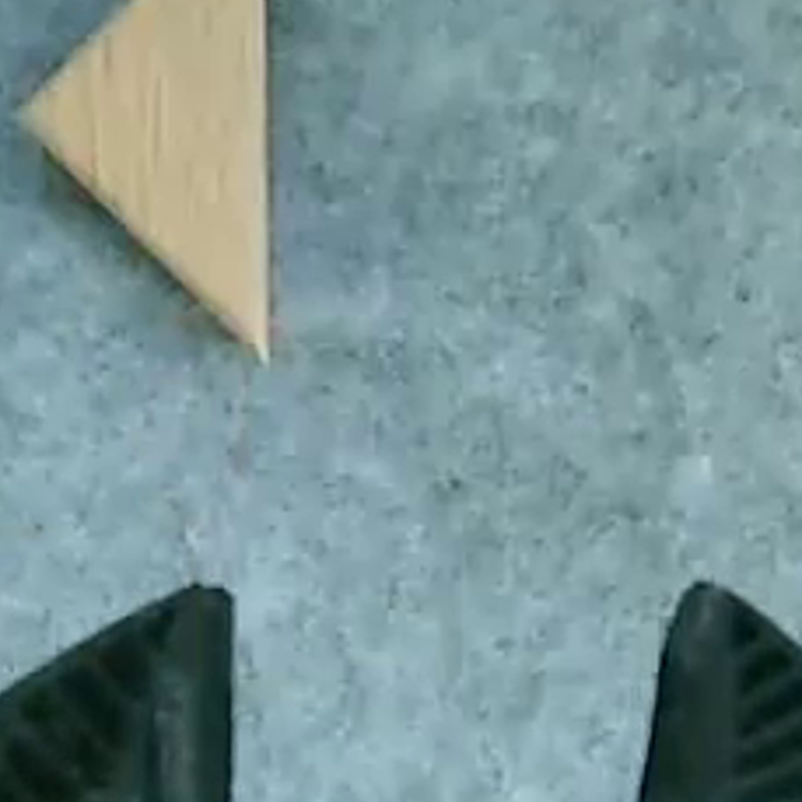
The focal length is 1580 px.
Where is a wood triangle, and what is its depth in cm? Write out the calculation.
Pixel: (169, 131)
Edge pixels: (22, 119), (267, 115)
Size in pixels = √((267 - 22)² + (119 - 115)²) = 245 px
Actual size ≈ 2.4 cm
Distance from the camera = focal length · actual size / size in pixels = 1580 · 2.4 / 245 = 15.5 cm
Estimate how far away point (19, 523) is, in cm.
16.8
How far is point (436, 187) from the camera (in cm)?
16.7
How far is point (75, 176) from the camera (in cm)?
16.5
